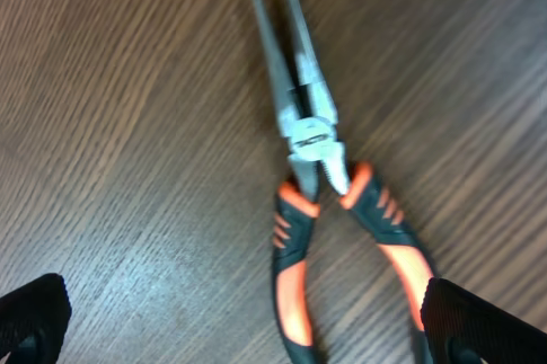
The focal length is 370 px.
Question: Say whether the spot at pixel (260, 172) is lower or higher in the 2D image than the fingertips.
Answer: higher

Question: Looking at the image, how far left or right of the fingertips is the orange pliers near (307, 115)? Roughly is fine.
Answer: right 2 cm

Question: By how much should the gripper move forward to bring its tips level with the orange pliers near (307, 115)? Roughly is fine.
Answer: about 6 cm

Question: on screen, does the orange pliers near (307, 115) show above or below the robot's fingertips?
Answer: above

